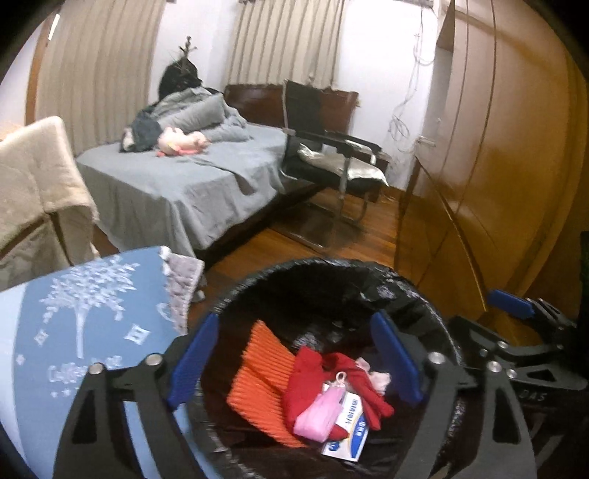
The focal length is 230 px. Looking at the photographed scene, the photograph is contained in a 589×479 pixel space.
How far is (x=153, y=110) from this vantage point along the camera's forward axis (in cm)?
122.9

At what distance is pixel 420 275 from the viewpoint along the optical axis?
68.4cm

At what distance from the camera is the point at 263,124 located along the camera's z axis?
2.418 meters

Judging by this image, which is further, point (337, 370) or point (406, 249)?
point (406, 249)

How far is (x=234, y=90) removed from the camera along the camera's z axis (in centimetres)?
232.0

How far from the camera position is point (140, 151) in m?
1.109

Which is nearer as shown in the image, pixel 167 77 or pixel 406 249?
pixel 406 249

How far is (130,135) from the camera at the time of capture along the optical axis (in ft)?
3.627

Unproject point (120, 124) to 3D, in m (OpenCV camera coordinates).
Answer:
(-1.955, -1.419, 1.662)

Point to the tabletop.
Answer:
(85, 332)

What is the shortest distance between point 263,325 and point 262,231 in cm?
110.1

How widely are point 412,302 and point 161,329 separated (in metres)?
0.342

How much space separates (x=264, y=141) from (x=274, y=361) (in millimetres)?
1545

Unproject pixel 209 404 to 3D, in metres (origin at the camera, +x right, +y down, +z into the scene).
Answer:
(-0.080, 0.144, 0.164)

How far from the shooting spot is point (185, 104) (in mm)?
1222

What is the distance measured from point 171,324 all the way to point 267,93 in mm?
2761

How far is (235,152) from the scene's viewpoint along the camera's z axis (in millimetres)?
1109
